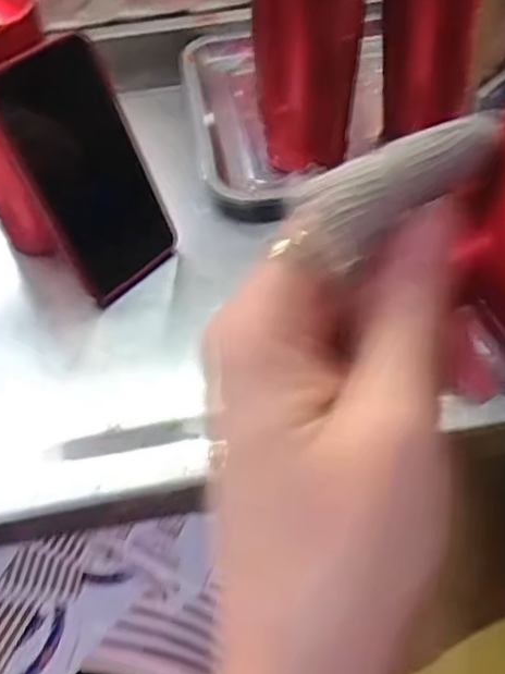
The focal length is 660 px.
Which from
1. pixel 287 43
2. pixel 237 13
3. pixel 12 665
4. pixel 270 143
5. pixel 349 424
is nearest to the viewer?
pixel 349 424

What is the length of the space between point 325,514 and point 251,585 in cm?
2.1

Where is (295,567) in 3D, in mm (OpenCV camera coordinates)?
(9, 47, 145)

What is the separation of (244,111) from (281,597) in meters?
0.510

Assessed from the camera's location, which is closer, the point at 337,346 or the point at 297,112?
the point at 337,346

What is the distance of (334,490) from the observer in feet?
0.483

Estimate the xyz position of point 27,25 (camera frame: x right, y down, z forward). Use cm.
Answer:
(-13.7, -19.0, 38.3)

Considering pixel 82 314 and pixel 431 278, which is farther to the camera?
pixel 82 314

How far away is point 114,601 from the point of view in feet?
1.955

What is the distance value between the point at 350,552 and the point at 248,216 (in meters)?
0.385

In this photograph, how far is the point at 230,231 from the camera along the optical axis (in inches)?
19.66

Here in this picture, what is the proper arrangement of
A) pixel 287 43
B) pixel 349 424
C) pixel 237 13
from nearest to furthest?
pixel 349 424
pixel 287 43
pixel 237 13

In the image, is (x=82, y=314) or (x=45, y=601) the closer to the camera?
(x=82, y=314)

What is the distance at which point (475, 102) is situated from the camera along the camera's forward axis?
0.447m

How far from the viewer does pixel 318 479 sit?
0.148 meters

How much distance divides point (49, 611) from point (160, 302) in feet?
0.989

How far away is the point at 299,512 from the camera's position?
0.483ft

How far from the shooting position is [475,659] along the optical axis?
43.9cm

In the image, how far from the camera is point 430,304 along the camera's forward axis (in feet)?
0.541

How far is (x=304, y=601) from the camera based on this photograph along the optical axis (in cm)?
14.4

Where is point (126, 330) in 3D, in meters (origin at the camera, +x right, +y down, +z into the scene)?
(-0.086, -0.006, 0.459)

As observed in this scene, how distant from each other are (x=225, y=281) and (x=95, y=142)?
0.153 metres
